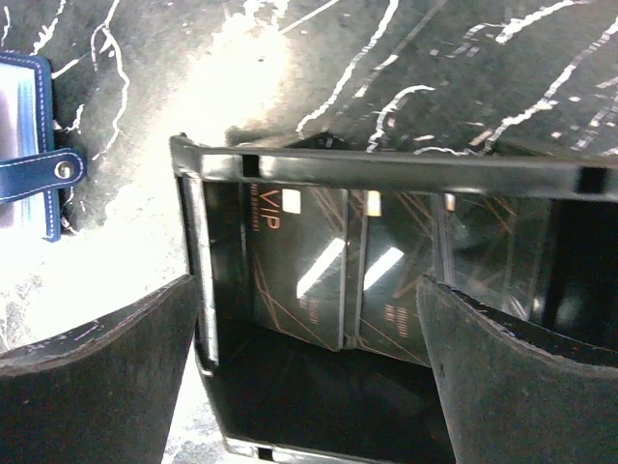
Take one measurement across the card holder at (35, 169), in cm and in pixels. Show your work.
Actual size ≈ 10.0 cm
Edges: (42, 58), (42, 237)
Apparent size = 237 - 58 = 179 px
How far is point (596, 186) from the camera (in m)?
0.092
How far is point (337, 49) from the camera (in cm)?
16.7
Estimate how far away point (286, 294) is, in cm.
19.6
